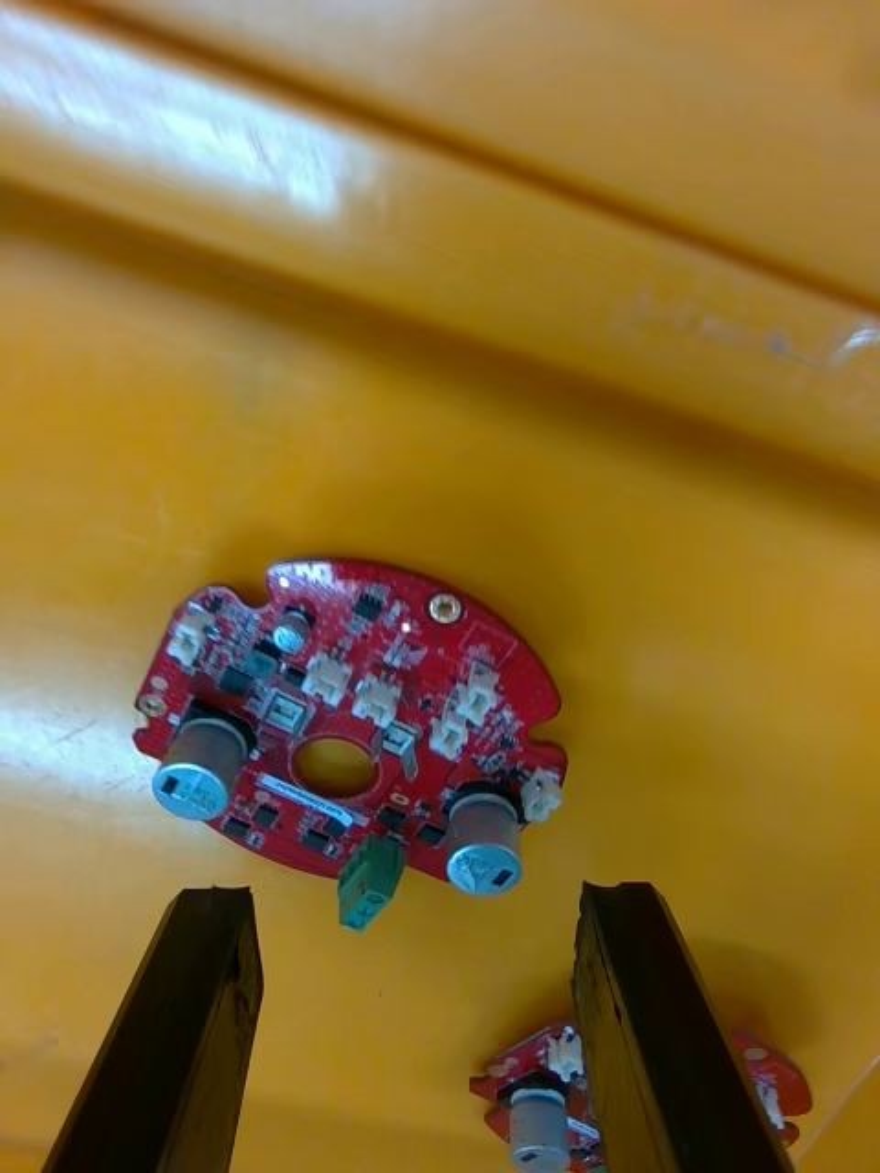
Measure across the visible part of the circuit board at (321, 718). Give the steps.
Physical span ≈ 8.7 cm
Edge pixels: (144, 715), (542, 722)
Apparent span = √((542 − 144)² + (722 − 715)²) = 398 px
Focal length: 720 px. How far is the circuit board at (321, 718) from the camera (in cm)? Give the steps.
Distance = focal length × physical span ÷ apparent span = 720 × 8.7 ÷ 398 = 15.7 cm
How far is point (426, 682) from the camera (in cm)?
14.9
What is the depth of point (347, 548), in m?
0.152
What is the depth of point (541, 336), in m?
0.138
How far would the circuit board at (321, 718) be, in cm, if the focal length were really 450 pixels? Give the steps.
Distance = focal length × physical span ÷ apparent span = 450 × 8.7 ÷ 398 = 9.8 cm
